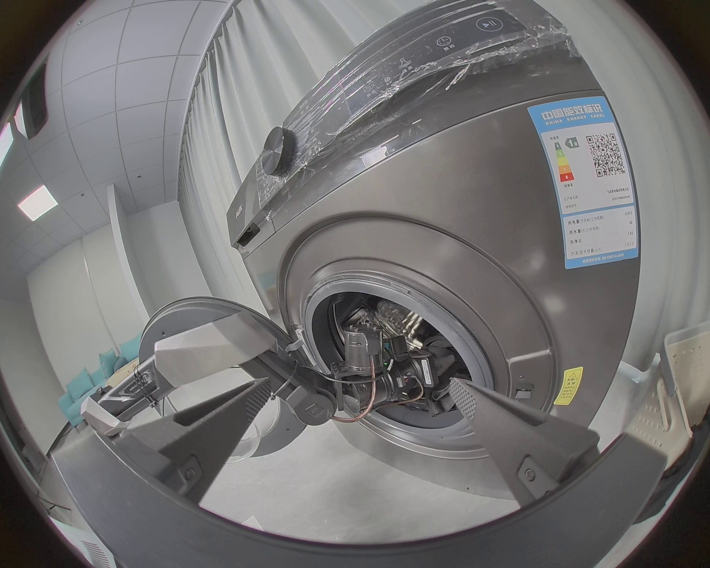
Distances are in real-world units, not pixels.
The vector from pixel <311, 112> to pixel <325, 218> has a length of 117mm.
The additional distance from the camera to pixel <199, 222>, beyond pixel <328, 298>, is 1742mm.
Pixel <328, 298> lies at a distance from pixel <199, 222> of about 2794mm.
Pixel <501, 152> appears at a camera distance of 90mm.
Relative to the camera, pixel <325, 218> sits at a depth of 203mm.
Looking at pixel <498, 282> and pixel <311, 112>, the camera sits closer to pixel <498, 282>.
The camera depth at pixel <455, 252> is 144mm.
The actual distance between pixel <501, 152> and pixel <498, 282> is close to 95mm.
